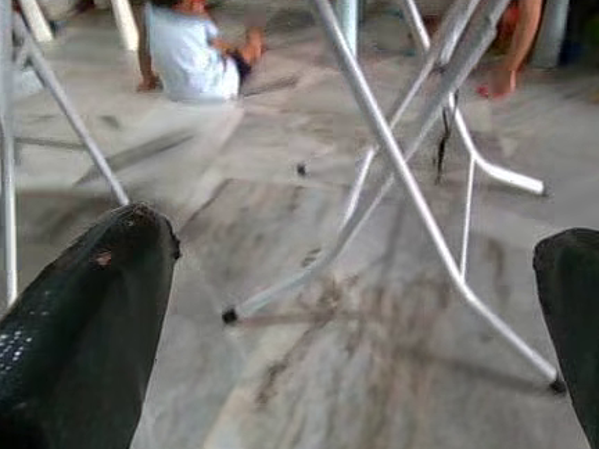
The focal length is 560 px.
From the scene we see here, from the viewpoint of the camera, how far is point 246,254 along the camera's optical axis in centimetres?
119.1

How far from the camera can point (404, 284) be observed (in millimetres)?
1093

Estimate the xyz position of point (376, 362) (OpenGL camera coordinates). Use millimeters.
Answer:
(133, -237, -957)

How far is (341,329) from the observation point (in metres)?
1.02

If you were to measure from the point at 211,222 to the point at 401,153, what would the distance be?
0.61m

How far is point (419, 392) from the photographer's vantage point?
0.91m

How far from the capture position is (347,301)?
1.07 m

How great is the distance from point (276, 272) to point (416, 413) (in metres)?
0.41

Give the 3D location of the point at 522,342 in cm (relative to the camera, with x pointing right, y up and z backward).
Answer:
(36.2, -19.3, -89.2)

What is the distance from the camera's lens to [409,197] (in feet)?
2.68

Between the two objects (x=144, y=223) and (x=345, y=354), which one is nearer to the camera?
(x=144, y=223)

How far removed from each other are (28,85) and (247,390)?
2.231 feet

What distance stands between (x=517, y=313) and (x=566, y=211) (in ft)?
1.14

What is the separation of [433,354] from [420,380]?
5.9 centimetres

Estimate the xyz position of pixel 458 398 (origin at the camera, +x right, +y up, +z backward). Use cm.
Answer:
(25.7, -28.2, -89.0)

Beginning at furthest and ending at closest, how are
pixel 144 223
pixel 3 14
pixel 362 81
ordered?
pixel 3 14, pixel 362 81, pixel 144 223

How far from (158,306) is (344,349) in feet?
3.02

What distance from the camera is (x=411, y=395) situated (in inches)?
35.54

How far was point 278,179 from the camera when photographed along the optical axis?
4.572 ft

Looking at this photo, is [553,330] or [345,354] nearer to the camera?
[553,330]

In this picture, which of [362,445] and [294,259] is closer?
[362,445]

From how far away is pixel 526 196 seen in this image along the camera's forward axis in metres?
1.27

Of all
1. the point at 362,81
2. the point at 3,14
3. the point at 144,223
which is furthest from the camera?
the point at 3,14
